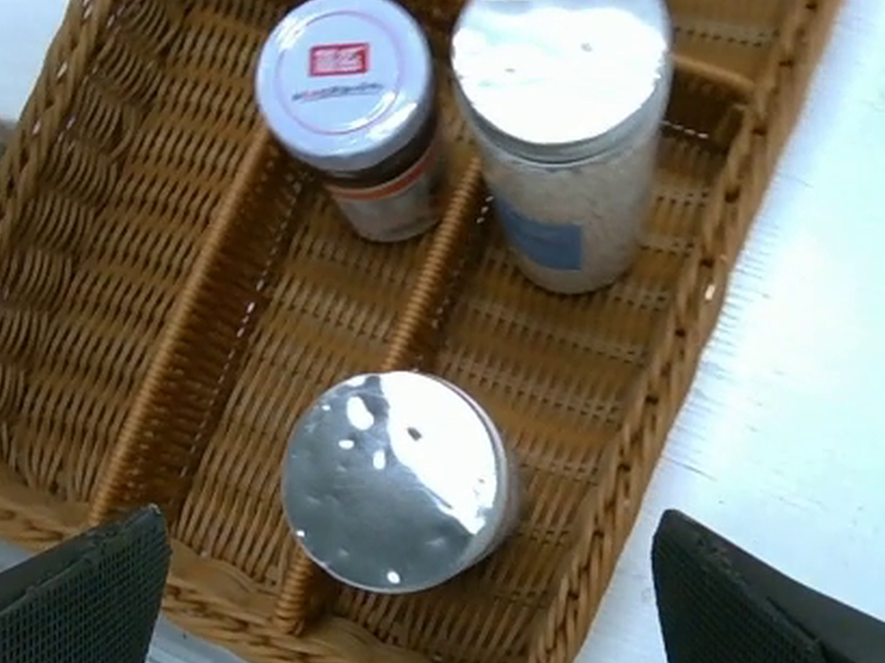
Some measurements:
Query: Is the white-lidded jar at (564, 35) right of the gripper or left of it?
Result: I'd say right.
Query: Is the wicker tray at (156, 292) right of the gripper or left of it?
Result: I'd say left.
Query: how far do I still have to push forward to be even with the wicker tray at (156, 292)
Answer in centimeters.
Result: The wicker tray at (156, 292) is 22.1 cm ahead.
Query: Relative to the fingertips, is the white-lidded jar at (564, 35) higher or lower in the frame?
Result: In the frame, the white-lidded jar at (564, 35) appears higher than the fingertips.
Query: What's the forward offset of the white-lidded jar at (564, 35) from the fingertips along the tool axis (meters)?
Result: About 0.141 m along the axis.
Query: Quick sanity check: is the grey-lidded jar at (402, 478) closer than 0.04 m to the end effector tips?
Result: No
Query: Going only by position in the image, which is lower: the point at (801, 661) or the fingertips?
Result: In the image, the point at (801, 661) appears lower than the fingertips.
